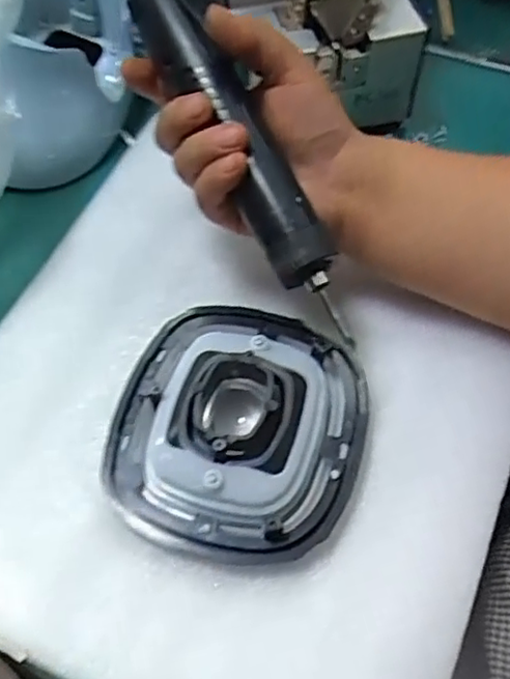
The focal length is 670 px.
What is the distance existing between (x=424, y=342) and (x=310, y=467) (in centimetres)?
11.5

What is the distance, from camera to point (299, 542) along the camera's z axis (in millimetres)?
332

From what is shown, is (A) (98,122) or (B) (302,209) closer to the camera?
(B) (302,209)

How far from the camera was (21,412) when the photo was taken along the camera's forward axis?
0.384 meters

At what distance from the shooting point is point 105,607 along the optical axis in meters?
0.331

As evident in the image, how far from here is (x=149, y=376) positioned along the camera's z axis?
0.377 m

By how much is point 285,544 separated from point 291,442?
50 mm

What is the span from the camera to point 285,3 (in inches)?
18.01

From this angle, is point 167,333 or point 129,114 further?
point 129,114

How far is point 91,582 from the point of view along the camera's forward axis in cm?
33.6

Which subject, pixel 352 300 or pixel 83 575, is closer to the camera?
pixel 83 575

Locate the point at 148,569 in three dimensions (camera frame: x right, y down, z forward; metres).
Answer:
(-0.054, 0.117, 0.339)

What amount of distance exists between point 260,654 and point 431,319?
211mm

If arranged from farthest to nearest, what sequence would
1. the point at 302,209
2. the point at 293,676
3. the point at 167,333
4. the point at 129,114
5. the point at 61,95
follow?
1. the point at 129,114
2. the point at 61,95
3. the point at 167,333
4. the point at 302,209
5. the point at 293,676

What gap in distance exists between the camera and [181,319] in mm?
398

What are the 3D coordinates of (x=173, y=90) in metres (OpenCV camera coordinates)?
(-0.045, -0.138, 0.375)

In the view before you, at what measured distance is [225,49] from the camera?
351mm

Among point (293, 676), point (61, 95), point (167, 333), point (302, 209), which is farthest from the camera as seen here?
point (61, 95)

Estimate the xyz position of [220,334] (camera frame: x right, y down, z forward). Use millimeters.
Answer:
(-20, -3, 387)

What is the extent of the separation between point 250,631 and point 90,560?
8.9 cm

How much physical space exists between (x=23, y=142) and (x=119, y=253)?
0.376 ft

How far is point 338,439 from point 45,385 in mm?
172

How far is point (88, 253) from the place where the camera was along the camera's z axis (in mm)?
431
